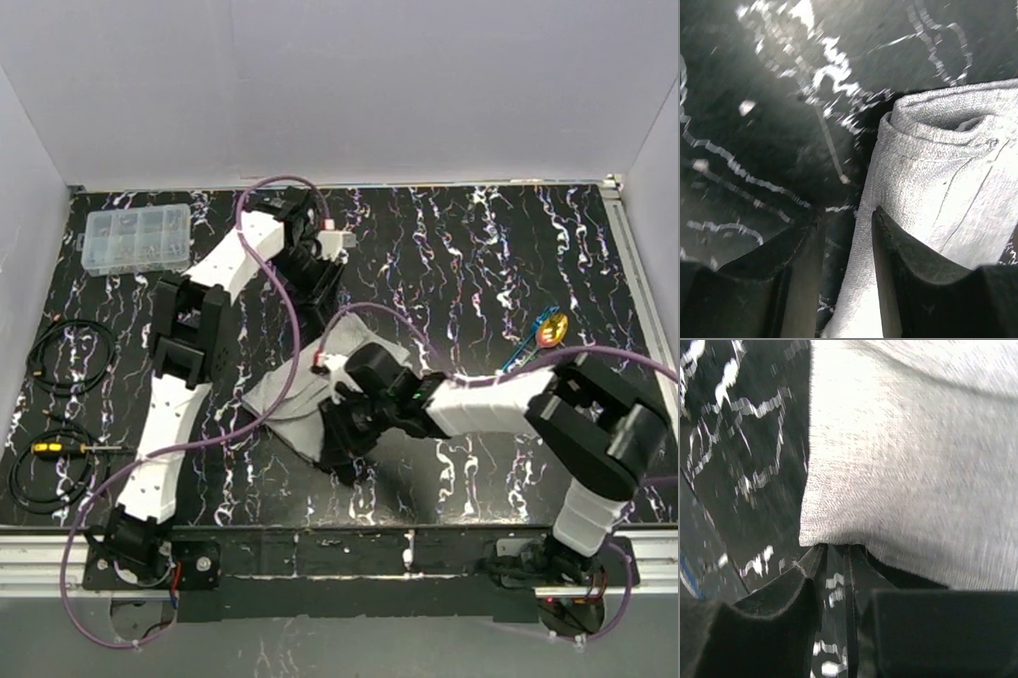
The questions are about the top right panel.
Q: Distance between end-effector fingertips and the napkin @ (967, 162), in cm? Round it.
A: It measures 7 cm.
